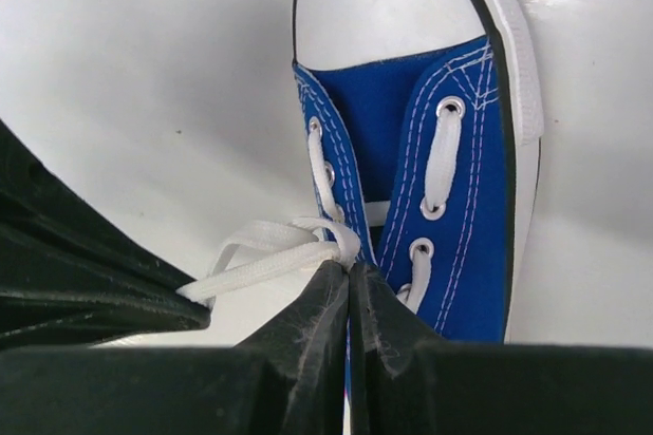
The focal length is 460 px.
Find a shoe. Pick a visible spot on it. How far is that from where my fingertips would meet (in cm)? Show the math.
Where the fingertips would meet: pixel (349, 268), depth: about 14.9 cm
Shoe: pixel (417, 71), depth: about 16.0 cm
Forward = object depth - fingertip depth = 16.0 - 14.9 = 1.1 cm
Right of the fingertips: about 2.4 cm
Down from the fingertips: about -6.8 cm
Distance = sqrt(forward^2 + right^2 + down^2) = sqrt(1.1^2 + 2.4^2 + (-6.8)^2) = 7.3 cm
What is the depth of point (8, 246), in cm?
12.6
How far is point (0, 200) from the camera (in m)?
0.129
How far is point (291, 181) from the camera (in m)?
0.234
